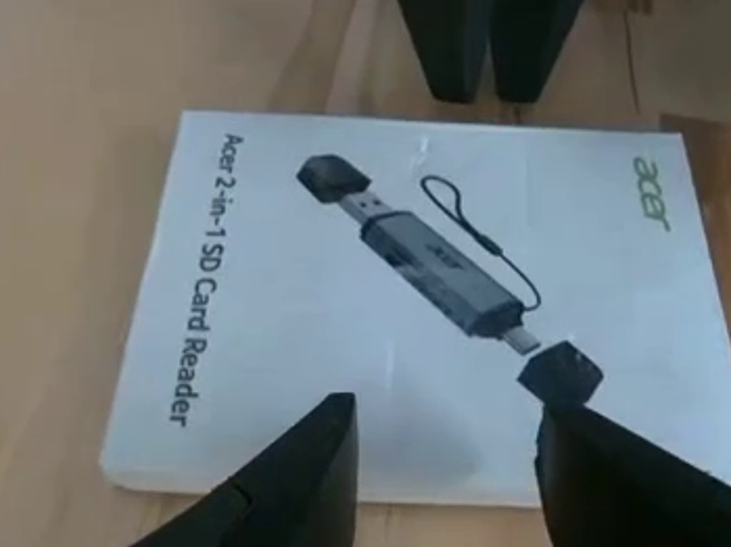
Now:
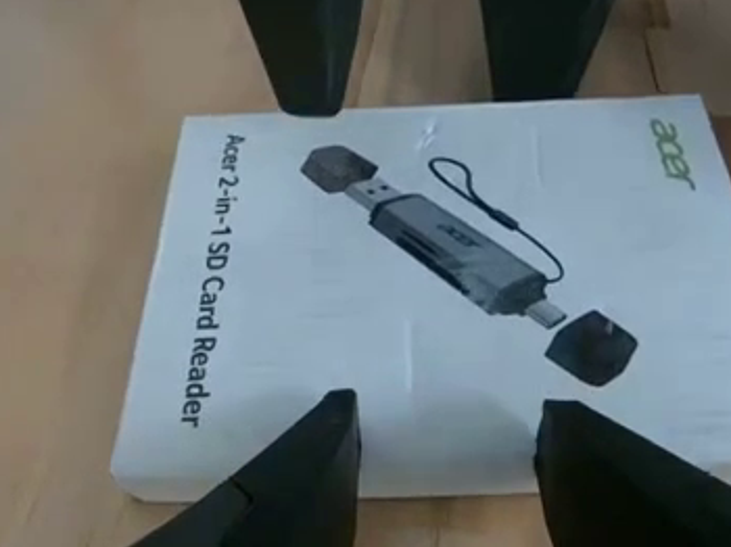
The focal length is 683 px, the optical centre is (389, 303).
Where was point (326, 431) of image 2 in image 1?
on the gripper
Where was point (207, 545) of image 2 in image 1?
on the gripper
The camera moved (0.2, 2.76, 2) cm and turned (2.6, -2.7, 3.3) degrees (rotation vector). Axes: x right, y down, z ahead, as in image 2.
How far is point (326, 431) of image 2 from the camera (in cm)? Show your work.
In image 1: it moves with the camera, so can't triangulate
Depth by eye ≈ 9.0 cm
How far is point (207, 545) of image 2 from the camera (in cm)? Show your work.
In image 1: it moves with the camera, so can't triangulate
Depth by eye ≈ 6.1 cm
